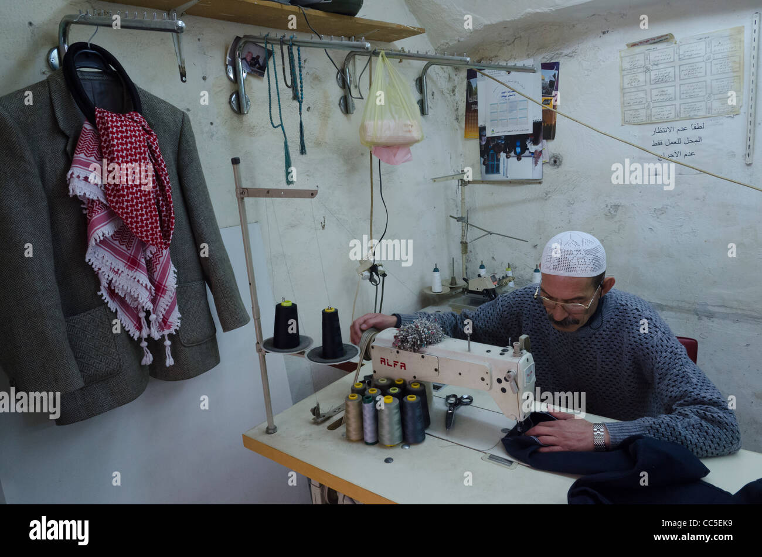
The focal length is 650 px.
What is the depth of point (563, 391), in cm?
187.4
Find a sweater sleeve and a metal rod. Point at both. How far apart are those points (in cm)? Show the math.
Sweater sleeve: pixel (679, 399), depth ≈ 152.8 cm
Metal rod: pixel (254, 294), depth ≈ 160.7 cm
Offset in the image plane ≈ 104.1 cm
Depth offset = 160.7 - 152.8 = 7.9 cm
Distance = √(offset in the image plane² + depth offset²) = √(104.1² + 7.9²) = 104.4 cm
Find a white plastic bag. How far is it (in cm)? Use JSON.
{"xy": [390, 110], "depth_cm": 216.0}
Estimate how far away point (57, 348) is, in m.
1.516
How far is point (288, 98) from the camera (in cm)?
214.9
